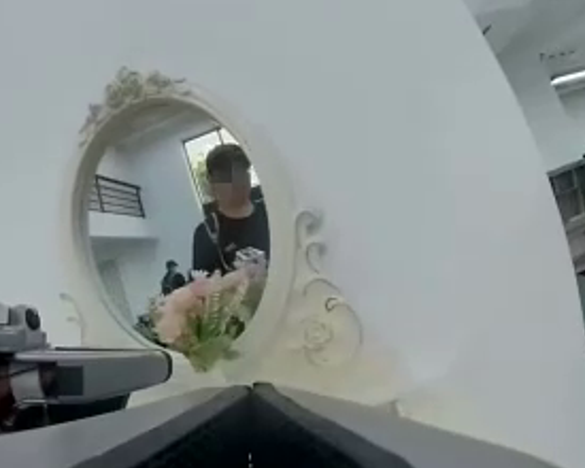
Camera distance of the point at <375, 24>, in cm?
Close to 64.5 cm.
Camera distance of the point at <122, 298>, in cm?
Close to 69.6 cm.
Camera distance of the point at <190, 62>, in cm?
Close to 67.3 cm.
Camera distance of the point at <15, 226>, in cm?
Close to 70.5 cm.
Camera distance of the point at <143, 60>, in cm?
Close to 68.3 cm.
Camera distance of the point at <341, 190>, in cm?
Close to 64.2 cm.
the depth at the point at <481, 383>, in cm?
Roughly 60.1 cm.
